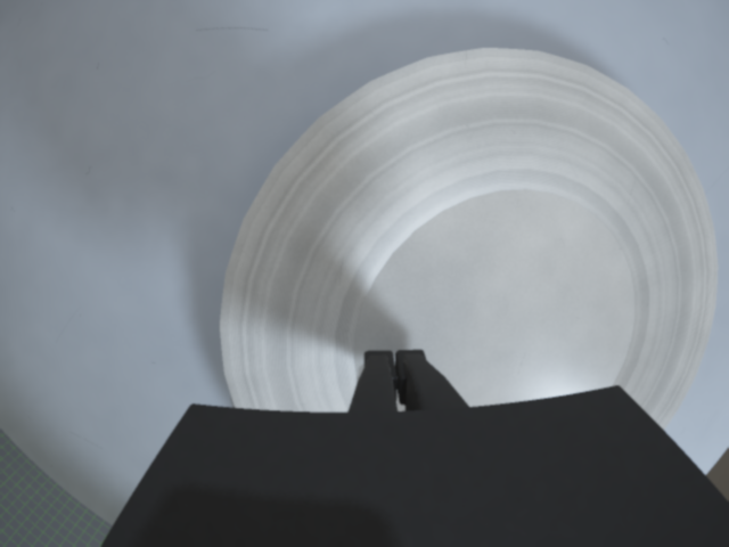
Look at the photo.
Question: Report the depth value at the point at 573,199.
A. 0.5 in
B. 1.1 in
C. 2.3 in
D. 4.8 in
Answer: D

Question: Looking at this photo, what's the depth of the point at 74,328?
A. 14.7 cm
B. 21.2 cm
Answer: A

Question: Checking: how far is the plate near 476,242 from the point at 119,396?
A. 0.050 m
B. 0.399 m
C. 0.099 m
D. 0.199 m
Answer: D

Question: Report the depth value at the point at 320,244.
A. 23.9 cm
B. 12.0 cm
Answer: B

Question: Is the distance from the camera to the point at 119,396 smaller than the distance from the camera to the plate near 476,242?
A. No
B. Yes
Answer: A

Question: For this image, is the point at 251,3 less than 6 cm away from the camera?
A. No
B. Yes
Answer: A

